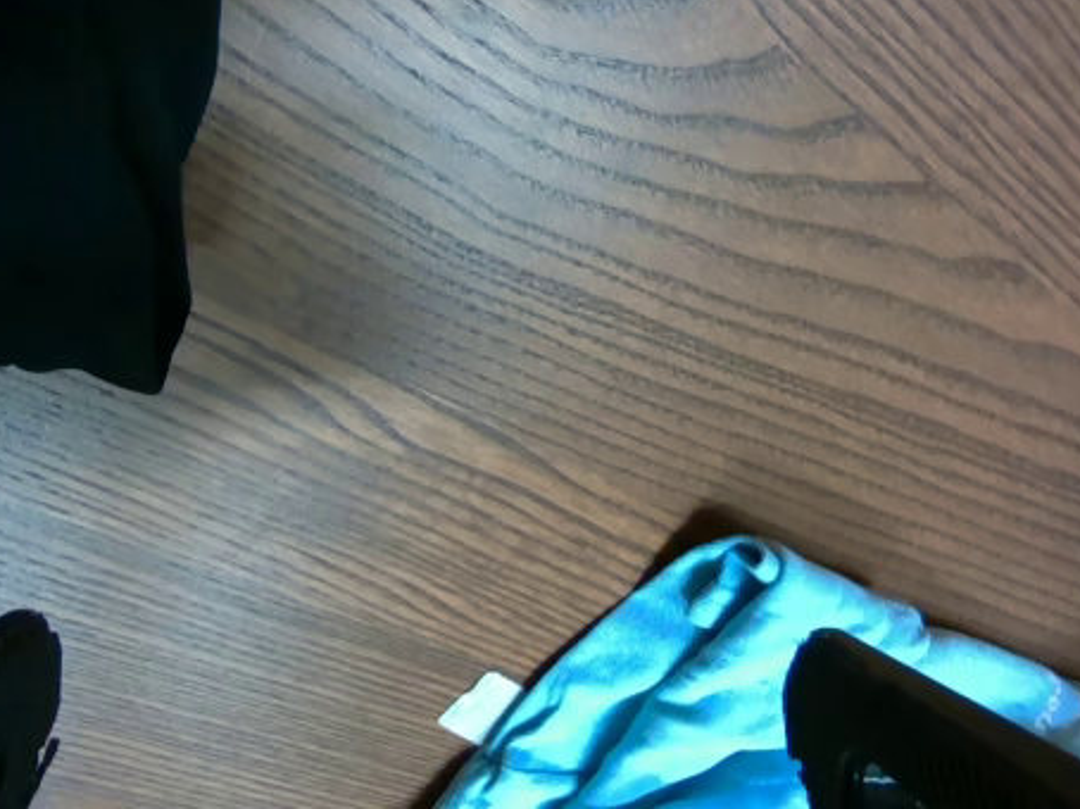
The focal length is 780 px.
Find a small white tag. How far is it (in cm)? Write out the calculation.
Position in the image: (469, 717)
Endpoints: (457, 733), (510, 679)
Apparent size = √((510 - 457)² + (733 - 679)²) = 76 px
Real size ≈ 2.6 cm
Depth = focal length × real size / apparent size = 780 × 2.6 / 76 = 26.7 cm
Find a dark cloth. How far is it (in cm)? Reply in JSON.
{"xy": [53, 44], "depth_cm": 10.2}
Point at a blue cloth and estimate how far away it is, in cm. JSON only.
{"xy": [645, 726], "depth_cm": 25.2}
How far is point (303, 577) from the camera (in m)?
0.220
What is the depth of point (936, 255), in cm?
22.4
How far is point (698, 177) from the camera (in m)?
0.198
